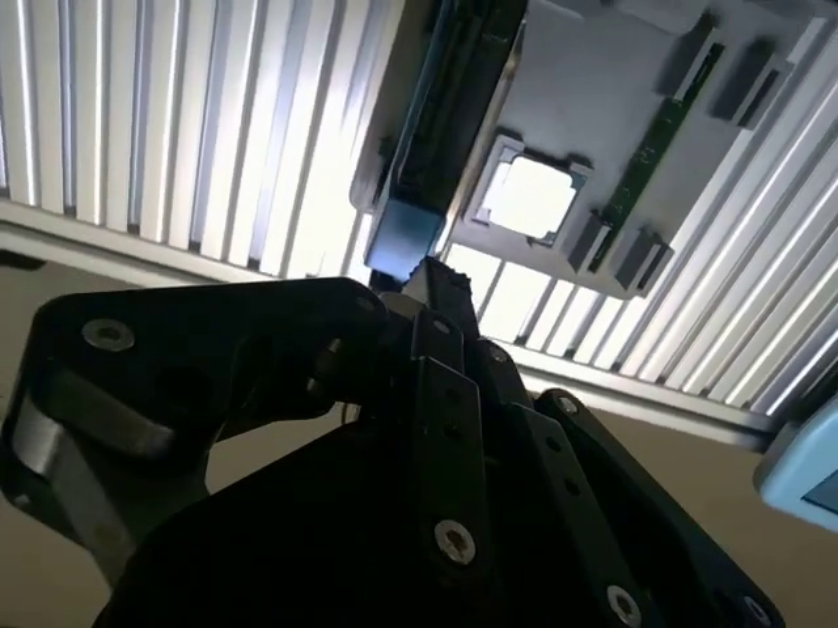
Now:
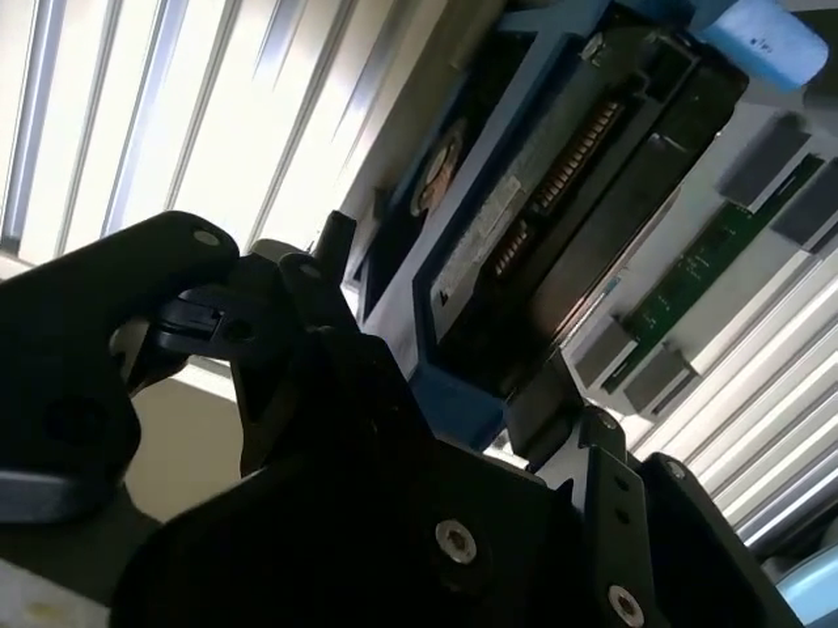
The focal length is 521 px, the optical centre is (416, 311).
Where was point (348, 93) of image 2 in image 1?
[351, 73]
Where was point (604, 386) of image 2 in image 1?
[589, 269]
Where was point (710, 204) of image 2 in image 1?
[652, 104]
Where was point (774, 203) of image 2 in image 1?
[693, 89]
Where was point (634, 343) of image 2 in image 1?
[607, 228]
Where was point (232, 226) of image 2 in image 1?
[285, 192]
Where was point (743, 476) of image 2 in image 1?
[751, 344]
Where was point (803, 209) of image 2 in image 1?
[728, 90]
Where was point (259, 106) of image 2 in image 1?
[290, 96]
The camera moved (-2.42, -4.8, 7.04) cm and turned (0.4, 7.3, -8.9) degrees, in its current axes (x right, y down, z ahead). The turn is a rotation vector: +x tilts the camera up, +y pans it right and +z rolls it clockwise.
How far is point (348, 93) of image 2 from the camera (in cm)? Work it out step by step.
In image 1: (351, 73)
Lens distortion: small
With the camera's turn undone = (351, 73) rotated by (-0.4, -7.3, 8.9) degrees = (321, 60)
Disparity in y = 60 − 93 = -33 px
Pixels from centre = 60 − 311 = -251 px
Depth = (focal length × move down − pixels from centre × move ahead) / disparity = (521 × (-4.8) − (-251) × 7.04) / (-33) = (-2500.8 − (-1767.04)) / (-33) = -733.76 / (-33) = 22.2 cm
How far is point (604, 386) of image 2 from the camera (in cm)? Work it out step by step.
In image 1: (589, 269)
Lens distortion: small
With the camera's turn undone = (589, 269) rotated by (-0.4, -7.3, 8.9) degrees = (522, 295)
Disparity in y = 295 − 386 = -91 px
Pixels from centre = 295 − 311 = -16 px
Depth = (focal length × move down − pixels from centre × move ahead) / disparity = (521 × (-4.8) − (-16) × 7.04) / (-91) = (-2500.8 − (-112.64)) / (-91) = -2388.16 / (-91) = 26.2 cm
